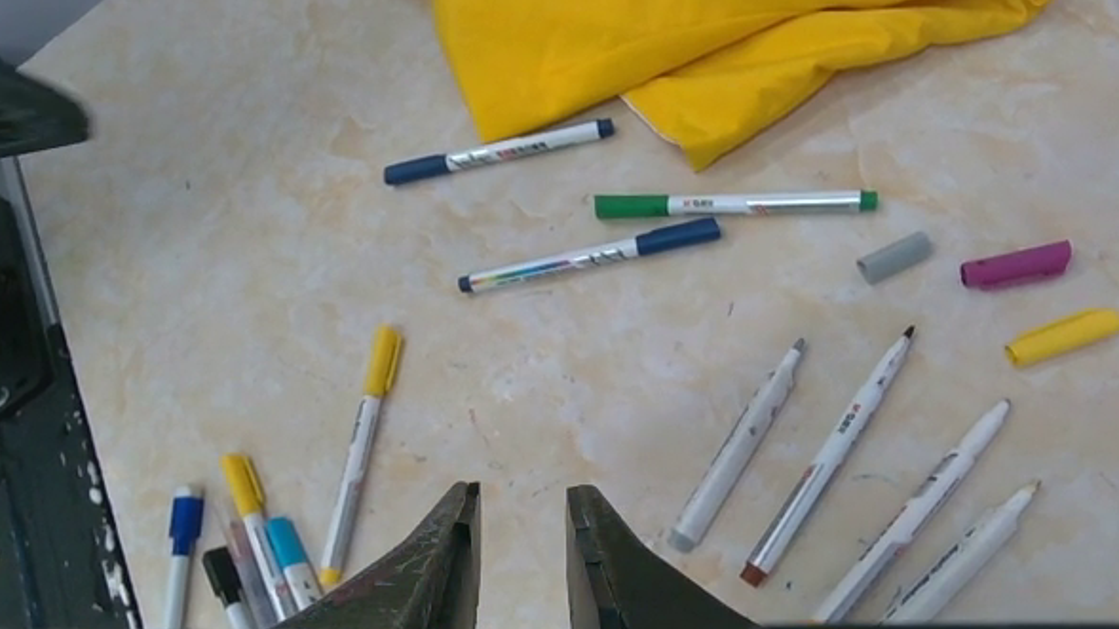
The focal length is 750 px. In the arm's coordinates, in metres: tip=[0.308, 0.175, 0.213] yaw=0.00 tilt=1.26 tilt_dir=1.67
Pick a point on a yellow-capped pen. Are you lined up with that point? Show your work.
Yellow-capped pen: at (386, 344)
Spot straight below the gripper: (665, 603)
Offset right in the image ≈ -0.144 m
Offset up in the image ≈ 0.142 m
Image right, in the arm's axes = (cos(yaw), sin(yaw)) = (cos(0.00), sin(0.00)) = (1.000, 0.000)
Image up, in the arm's axes = (-sin(yaw), cos(yaw)) = (0.000, 1.000)
Move = offset right × image right + offset up × image up = -0.144 × (1.000, 0.000) + 0.142 × (0.000, 1.000) = (-0.144, 0.142) m
New position = tip + move = (0.308, 0.175) + (-0.144, 0.142) = (0.164, 0.317) m
Distance to move = √((-0.144)² + 0.142²) = 0.202 m
Lined up (within 0.02 m)? 0.202 ≥ 0.02, so no
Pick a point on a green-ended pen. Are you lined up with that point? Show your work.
Green-ended pen: at (783, 202)
Spot straight below the gripper: (665, 603)
Offset right in the image ≈ 0.072 m
Offset up in the image ≈ 0.188 m
Image right, in the arm's axes = (cos(yaw), sin(yaw)) = (cos(0.00), sin(0.00)) = (1.000, 0.000)
Image up, in the arm's axes = (-sin(yaw), cos(yaw)) = (0.000, 1.000)
Move = offset right × image right + offset up × image up = 0.072 × (1.000, 0.000) + 0.188 × (0.000, 1.000) = (0.072, 0.188) m
New position = tip + move = (0.308, 0.175) + (0.072, 0.188) = (0.380, 0.363) m
Distance to move = √(0.072² + 0.188²) = 0.201 m
Lined up (within 0.02 m)? 0.201 ≥ 0.02, so no
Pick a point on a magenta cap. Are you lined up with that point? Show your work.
Magenta cap: at (1042, 263)
Spot straight below the gripper: (665, 603)
Offset right in the image ≈ 0.172 m
Offset up in the image ≈ 0.133 m
Image right, in the arm's axes = (cos(yaw), sin(yaw)) = (cos(0.00), sin(0.00)) = (1.000, 0.000)
Image up, in the arm's axes = (-sin(yaw), cos(yaw)) = (0.000, 1.000)
Move = offset right × image right + offset up × image up = 0.172 × (1.000, 0.000) + 0.133 × (0.000, 1.000) = (0.172, 0.133) m
New position = tip + move = (0.308, 0.175) + (0.172, 0.133) = (0.480, 0.308) m
Distance to move = √(0.172² + 0.133²) = 0.217 m
Lined up (within 0.02 m)? 0.217 ≥ 0.02, so no
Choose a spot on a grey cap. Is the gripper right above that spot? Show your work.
Grey cap: at (910, 249)
Spot straight below the gripper: (665, 603)
Offset right in the image ≈ 0.123 m
Offset up in the image ≈ 0.151 m
Image right, in the arm's axes = (cos(yaw), sin(yaw)) = (cos(0.00), sin(0.00)) = (1.000, 0.000)
Image up, in the arm's axes = (-sin(yaw), cos(yaw)) = (0.000, 1.000)
Move = offset right × image right + offset up × image up = 0.123 × (1.000, 0.000) + 0.151 × (0.000, 1.000) = (0.123, 0.151) m
New position = tip + move = (0.308, 0.175) + (0.123, 0.151) = (0.431, 0.326) m
Distance to move = √(0.123² + 0.151²) = 0.195 m
Lined up (within 0.02 m)? 0.195 ≥ 0.02, so no
